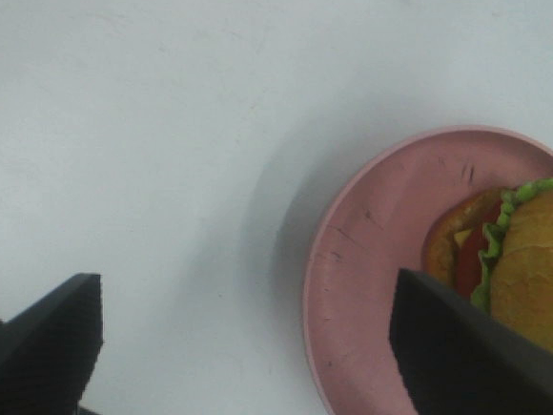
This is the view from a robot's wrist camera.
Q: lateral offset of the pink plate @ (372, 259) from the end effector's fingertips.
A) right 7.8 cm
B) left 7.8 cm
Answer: A
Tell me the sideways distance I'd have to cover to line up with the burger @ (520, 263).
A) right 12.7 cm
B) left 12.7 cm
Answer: A
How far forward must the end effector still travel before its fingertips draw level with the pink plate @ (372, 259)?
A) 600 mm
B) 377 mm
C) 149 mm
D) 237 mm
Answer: C
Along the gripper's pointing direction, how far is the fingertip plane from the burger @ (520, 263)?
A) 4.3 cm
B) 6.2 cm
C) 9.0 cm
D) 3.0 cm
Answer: C
